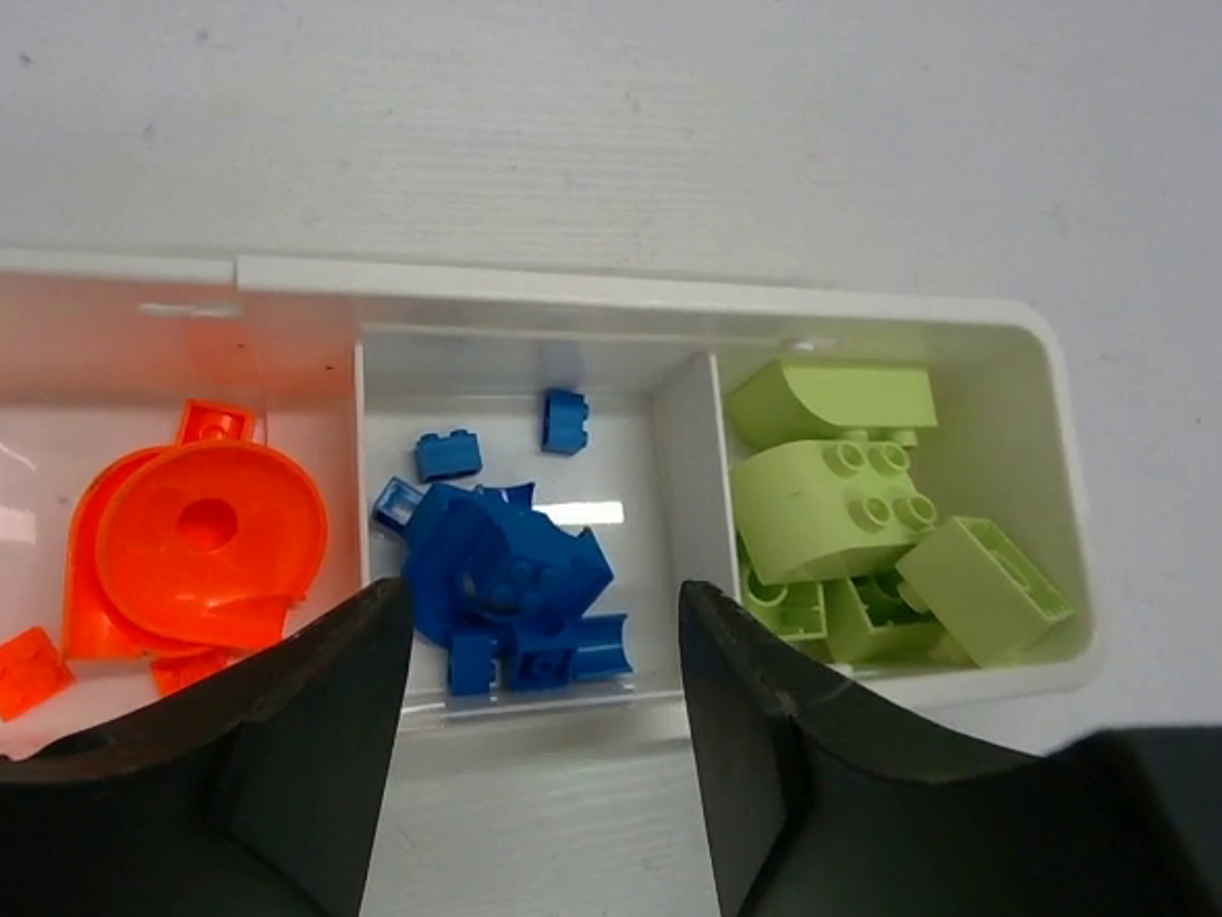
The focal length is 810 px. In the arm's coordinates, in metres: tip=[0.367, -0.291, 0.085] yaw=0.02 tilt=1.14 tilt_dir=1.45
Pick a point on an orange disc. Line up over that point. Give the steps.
Orange disc: at (212, 538)
Spot straight below the gripper: (505, 623)
Offset right in the picture ≈ -0.068 m
Offset up in the picture ≈ 0.017 m
Picture right, in the arm's axes = (cos(yaw), sin(yaw)) = (cos(0.02), sin(0.02)) = (1.000, 0.020)
Picture up, in the arm's axes = (-sin(yaw), cos(yaw)) = (-0.020, 1.000)
Move = offset right * picture right + offset up * picture up = -0.068 * (1.000, 0.020) + 0.017 * (-0.020, 1.000) = (-0.068, 0.016) m
Target = tip + move = (0.367, -0.291) + (-0.068, 0.016) = (0.299, -0.275) m
Length of the move = sqrt((-0.068)^2 + 0.016^2) = 0.070 m
Already lined up (within 0.02 m)? 0.070 >= 0.02, so no
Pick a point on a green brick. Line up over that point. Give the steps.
Green brick: at (967, 571)
Spot straight below the gripper: (505, 623)
Offset right in the picture ≈ 0.103 m
Offset up in the picture ≈ 0.010 m
Picture right, in the arm's axes = (cos(yaw), sin(yaw)) = (cos(0.02), sin(0.02)) = (1.000, 0.020)
Picture up, in the arm's axes = (-sin(yaw), cos(yaw)) = (-0.020, 1.000)
Move = offset right * picture right + offset up * picture up = 0.103 * (1.000, 0.020) + 0.010 * (-0.020, 1.000) = (0.103, 0.012) m
Target = tip + move = (0.367, -0.291) + (0.103, 0.012) = (0.470, -0.279) m
Length of the move = sqrt(0.103^2 + 0.012^2) = 0.104 m
Already lined up (within 0.02 m)? 0.104 >= 0.02, so no
